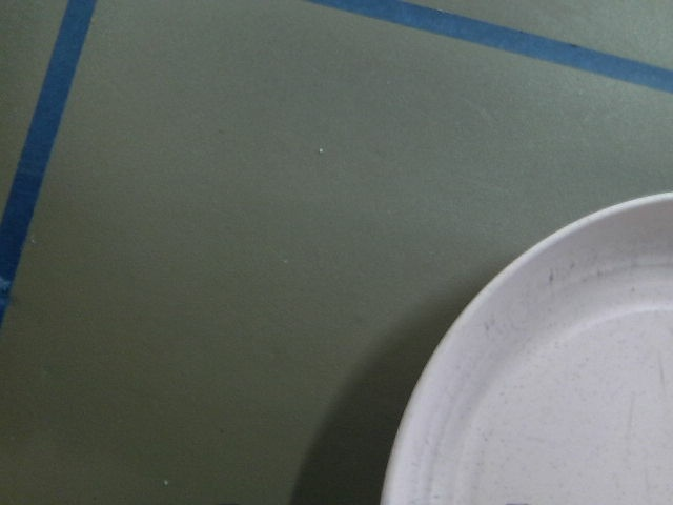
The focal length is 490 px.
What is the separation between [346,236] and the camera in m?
0.183

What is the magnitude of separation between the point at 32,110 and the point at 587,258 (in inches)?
8.08

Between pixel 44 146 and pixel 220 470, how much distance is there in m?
0.132

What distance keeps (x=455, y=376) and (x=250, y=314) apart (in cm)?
7.4

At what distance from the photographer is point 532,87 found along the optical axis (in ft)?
0.639

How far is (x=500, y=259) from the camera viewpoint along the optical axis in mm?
187

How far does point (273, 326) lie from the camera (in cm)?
17.7

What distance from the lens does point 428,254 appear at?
0.185 m

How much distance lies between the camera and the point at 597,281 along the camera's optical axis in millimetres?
174

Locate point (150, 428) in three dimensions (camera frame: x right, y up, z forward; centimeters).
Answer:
(-6.5, -6.1, 17.1)

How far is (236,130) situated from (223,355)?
0.083 m

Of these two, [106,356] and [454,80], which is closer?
[106,356]

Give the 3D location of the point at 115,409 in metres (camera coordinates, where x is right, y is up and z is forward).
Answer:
(-0.077, -0.054, 0.170)

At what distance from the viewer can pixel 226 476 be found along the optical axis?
171 millimetres

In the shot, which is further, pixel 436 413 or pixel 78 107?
pixel 78 107

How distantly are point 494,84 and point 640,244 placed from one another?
0.081m

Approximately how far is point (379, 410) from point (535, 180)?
0.350 feet

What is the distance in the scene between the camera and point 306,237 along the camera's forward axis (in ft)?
0.596

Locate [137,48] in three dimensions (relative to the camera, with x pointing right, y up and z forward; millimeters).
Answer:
(-75, 78, 184)

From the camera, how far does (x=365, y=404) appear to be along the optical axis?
0.177 m
